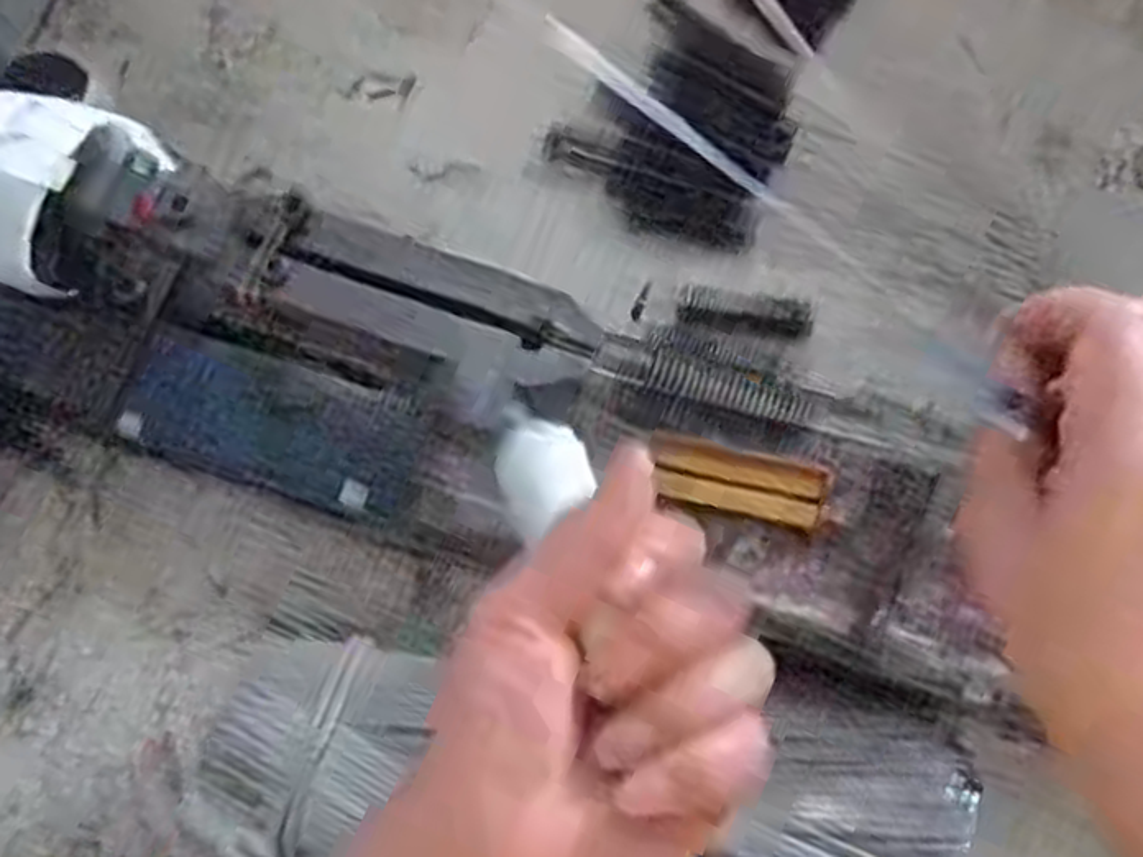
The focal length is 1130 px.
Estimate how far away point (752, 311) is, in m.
0.51
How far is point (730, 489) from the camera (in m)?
0.44
